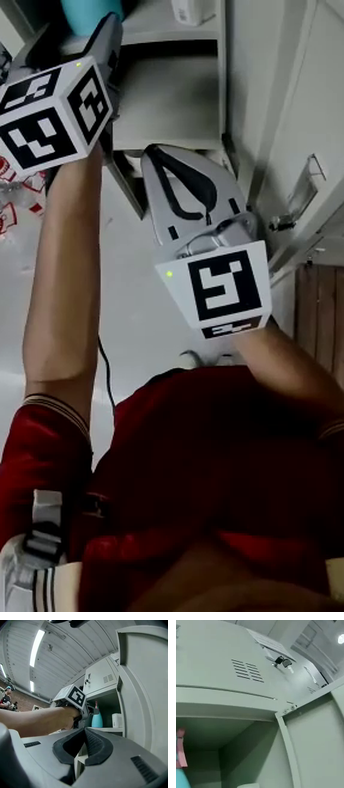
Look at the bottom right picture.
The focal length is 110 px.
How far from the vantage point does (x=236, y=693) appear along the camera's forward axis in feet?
0.629

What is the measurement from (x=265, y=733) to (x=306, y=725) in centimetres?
9.2

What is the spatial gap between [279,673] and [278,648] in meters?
0.248

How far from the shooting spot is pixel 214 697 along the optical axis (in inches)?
6.30

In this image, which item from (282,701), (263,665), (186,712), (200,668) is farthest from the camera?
(263,665)

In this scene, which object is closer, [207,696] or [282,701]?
[207,696]

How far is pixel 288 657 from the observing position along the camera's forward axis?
0.529 metres

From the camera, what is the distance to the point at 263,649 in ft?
1.363

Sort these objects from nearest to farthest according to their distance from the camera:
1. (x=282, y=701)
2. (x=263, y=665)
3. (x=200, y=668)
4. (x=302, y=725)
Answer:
(x=200, y=668)
(x=302, y=725)
(x=282, y=701)
(x=263, y=665)

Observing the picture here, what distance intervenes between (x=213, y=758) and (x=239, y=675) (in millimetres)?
410

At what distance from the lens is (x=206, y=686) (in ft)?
0.538

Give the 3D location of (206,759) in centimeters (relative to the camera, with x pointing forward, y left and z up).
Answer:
(42.1, 22.9, -25.1)

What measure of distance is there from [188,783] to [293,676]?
0.420m

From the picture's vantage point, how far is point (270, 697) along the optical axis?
0.247 metres

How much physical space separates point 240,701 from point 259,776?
0.633 feet

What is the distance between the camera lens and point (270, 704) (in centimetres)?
23.1

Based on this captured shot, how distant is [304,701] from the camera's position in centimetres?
20.5

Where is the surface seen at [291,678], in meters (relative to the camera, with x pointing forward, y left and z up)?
(0.387, -0.099, 0.080)

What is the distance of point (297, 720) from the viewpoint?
220 mm

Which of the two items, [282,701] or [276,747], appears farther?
[282,701]

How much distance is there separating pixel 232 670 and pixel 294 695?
0.174 metres

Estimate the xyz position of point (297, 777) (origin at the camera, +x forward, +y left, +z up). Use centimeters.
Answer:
(16.9, -7.1, -11.0)
